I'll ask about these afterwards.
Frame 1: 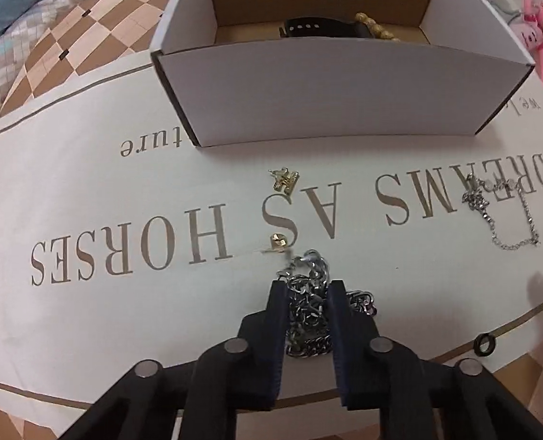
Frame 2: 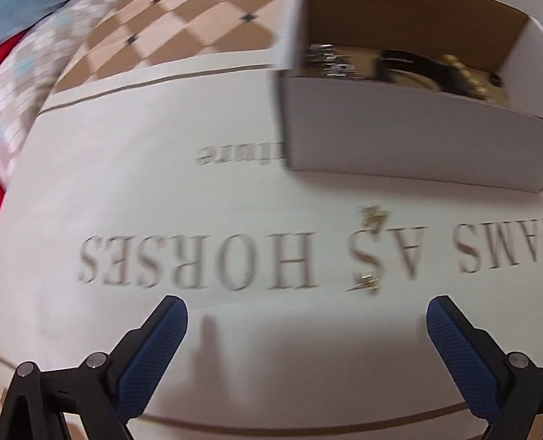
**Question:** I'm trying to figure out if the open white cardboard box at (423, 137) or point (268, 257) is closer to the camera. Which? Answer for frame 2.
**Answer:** the open white cardboard box at (423, 137)

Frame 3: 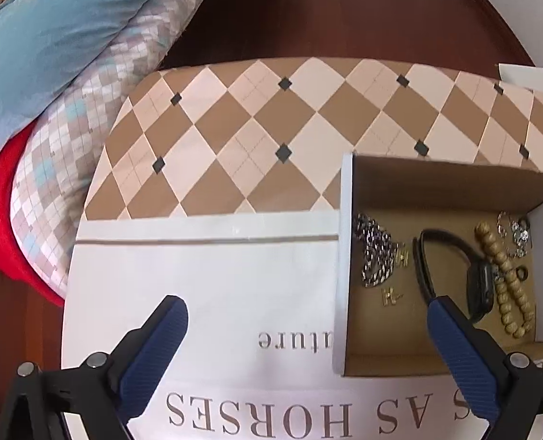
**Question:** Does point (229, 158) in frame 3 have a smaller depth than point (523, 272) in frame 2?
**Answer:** no

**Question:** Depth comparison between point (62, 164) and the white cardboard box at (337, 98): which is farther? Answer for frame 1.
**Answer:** point (62, 164)

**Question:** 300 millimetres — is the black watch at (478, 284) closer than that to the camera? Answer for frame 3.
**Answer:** yes

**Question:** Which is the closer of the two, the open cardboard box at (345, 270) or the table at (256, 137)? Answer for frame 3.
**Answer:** the open cardboard box

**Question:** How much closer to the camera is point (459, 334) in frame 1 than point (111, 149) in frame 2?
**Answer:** 62 millimetres

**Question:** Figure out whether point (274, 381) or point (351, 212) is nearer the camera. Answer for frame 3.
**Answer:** point (351, 212)

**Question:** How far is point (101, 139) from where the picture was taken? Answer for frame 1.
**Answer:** 170 millimetres

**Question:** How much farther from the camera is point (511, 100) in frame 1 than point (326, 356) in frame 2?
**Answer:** 36 millimetres

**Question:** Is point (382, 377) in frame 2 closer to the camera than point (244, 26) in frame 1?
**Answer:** yes

